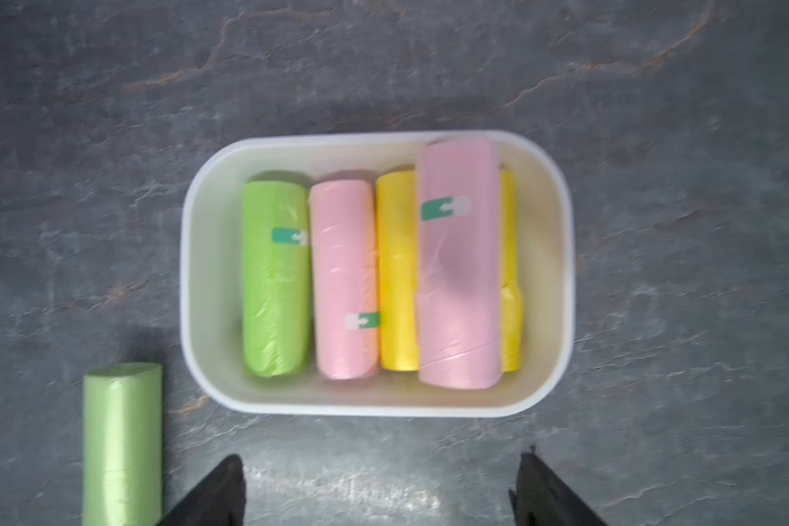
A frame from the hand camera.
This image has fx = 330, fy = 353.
Moving the top pink roll at x=459, y=266 only sideways to close the gap with the green roll at x=276, y=287, does it go right or left?
1. left 2. right
Answer: 1.
From the viewpoint of someone looking back toward the camera, is the green roll at x=276, y=287 right of the top pink roll at x=459, y=266?
1. yes 2. no
Answer: 1.
